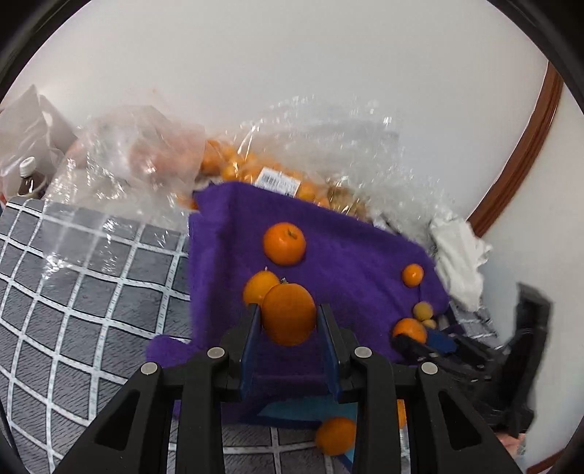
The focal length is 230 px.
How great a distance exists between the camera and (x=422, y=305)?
0.826 feet

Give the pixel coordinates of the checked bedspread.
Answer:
(73, 292)

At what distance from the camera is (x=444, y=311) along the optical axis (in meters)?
0.27

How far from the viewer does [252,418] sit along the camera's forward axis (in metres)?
0.12

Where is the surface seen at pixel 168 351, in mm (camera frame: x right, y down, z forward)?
(-64, 53, 100)

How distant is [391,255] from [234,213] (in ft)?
0.79

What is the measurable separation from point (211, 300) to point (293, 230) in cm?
10.6

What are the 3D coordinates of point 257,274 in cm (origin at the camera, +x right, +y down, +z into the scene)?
(-2.5, 1.7, 17.8)

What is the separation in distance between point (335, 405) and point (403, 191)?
1.261 ft

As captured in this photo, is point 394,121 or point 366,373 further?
point 394,121

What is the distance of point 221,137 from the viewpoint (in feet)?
0.96

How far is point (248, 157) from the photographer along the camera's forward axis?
29.4 centimetres

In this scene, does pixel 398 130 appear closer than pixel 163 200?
No

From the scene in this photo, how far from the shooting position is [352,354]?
0.08m

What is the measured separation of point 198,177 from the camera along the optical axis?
11.19 inches

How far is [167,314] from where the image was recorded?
14.9 centimetres

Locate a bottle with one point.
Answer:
(27, 179)

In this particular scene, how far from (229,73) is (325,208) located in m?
0.26

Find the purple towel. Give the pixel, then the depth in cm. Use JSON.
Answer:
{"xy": [347, 252], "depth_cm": 29.2}

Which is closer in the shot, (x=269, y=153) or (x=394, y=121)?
(x=269, y=153)
